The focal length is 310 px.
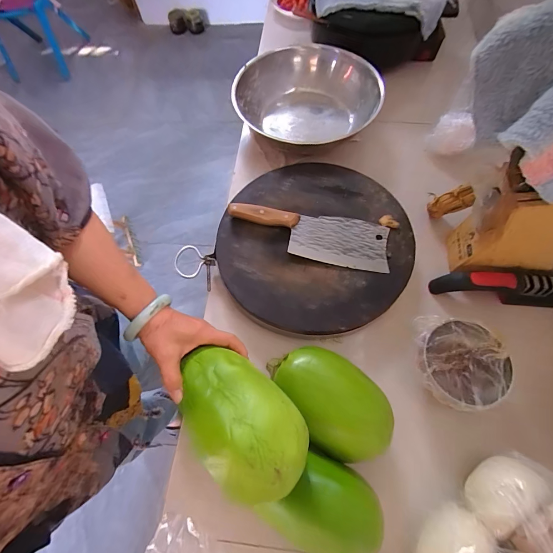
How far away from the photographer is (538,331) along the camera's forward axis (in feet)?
1.661

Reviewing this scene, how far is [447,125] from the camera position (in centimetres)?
62.7

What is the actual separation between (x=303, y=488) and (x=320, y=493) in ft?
0.062

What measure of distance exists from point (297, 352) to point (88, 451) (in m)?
0.261

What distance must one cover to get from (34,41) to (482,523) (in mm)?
2607

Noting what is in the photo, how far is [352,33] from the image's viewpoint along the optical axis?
68.9 centimetres

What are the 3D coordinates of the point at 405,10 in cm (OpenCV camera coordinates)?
(26.6, -54.8, 64.2)

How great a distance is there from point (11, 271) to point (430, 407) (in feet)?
1.769

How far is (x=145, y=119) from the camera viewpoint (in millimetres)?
1783

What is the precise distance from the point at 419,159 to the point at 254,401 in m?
0.618

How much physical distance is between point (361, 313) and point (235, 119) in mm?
1552

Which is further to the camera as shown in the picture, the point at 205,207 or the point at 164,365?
the point at 205,207

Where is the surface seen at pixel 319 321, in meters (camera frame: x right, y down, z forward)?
(0.066, 0.069, 0.476)

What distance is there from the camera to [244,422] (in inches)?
11.90

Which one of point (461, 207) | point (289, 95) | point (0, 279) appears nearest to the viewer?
point (0, 279)

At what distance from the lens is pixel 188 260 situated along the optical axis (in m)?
1.350

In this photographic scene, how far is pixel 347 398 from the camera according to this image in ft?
1.224

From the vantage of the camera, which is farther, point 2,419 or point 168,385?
point 168,385

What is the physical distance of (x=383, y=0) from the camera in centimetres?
64.7

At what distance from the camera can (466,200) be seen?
1.696ft

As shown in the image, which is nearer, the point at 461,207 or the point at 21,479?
the point at 21,479

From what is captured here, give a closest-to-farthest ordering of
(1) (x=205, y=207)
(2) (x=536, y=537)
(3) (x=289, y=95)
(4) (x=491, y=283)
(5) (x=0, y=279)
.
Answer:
(5) (x=0, y=279)
(2) (x=536, y=537)
(4) (x=491, y=283)
(3) (x=289, y=95)
(1) (x=205, y=207)

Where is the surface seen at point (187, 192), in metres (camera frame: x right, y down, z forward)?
(-0.442, -0.415, 1.545)
